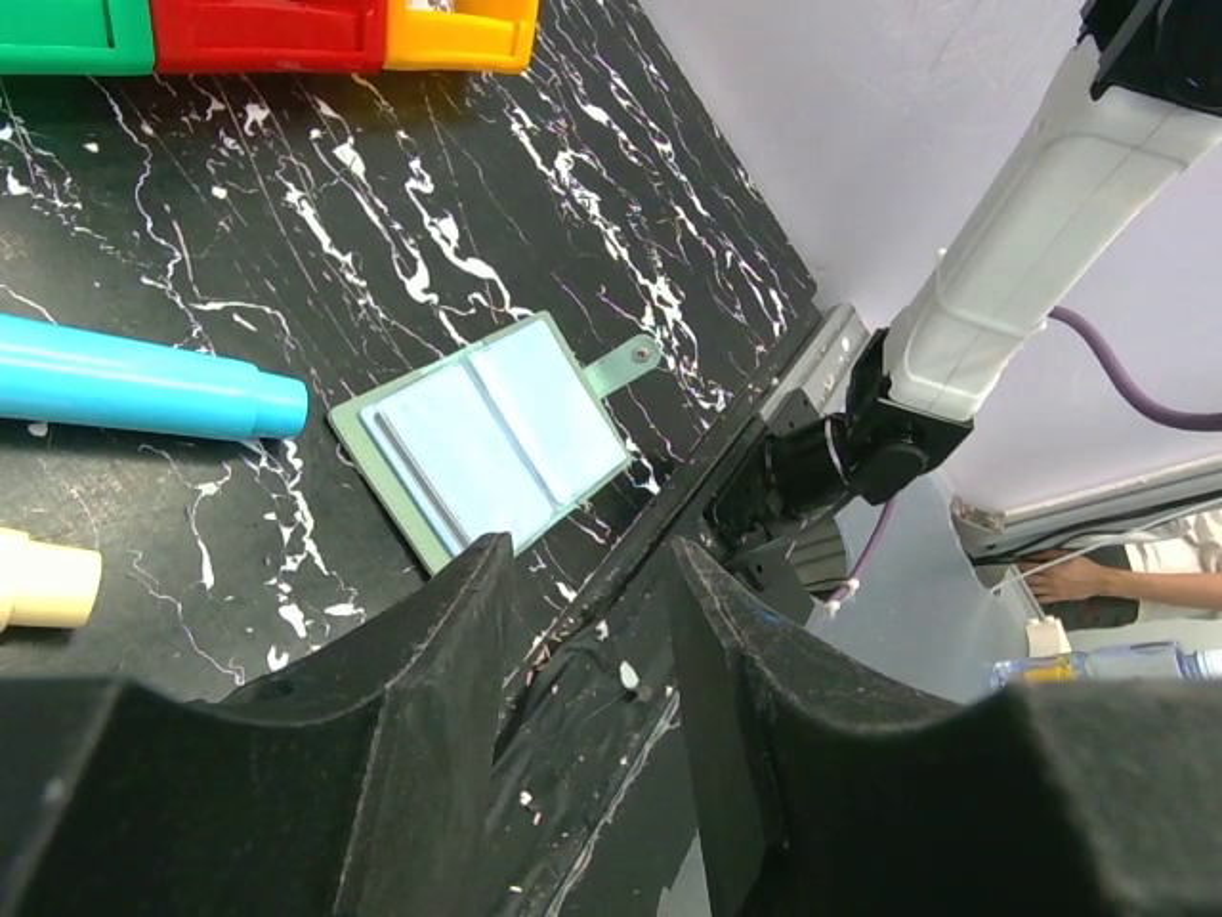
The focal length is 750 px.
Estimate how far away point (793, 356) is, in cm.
66.5
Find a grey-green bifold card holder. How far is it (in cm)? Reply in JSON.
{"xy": [499, 438], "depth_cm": 38.3}
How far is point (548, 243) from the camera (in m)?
0.479
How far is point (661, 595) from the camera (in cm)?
44.9
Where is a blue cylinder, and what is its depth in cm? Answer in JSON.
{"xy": [62, 373], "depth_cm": 24.1}
